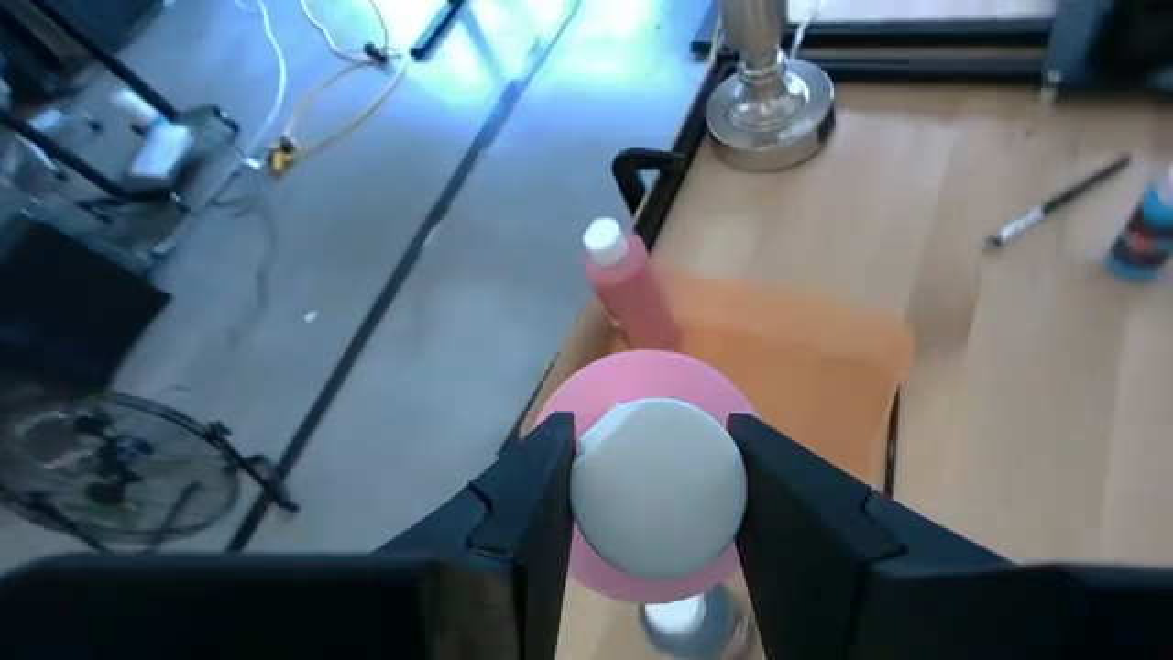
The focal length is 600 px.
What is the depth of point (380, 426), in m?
1.730
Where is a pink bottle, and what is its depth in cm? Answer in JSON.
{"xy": [625, 283], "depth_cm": 43.0}
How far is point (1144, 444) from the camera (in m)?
0.389
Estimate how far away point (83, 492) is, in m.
1.492
